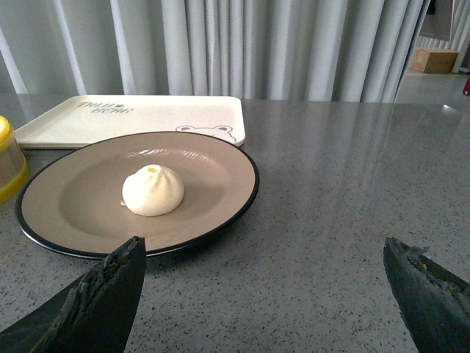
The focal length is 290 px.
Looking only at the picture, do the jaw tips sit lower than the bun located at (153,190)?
Yes.
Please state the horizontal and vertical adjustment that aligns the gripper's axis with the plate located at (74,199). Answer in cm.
The gripper should go 16.7 centimetres left and 9.1 centimetres down.
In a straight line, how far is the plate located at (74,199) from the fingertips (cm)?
It's 25.0 centimetres.
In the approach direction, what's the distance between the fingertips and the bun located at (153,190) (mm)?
149 millimetres along the approach axis.
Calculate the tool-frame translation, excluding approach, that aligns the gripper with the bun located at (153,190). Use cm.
The sideways and vertical offset from the gripper's axis to the bun located at (153,190) is 8.3 centimetres left and 7.1 centimetres down.
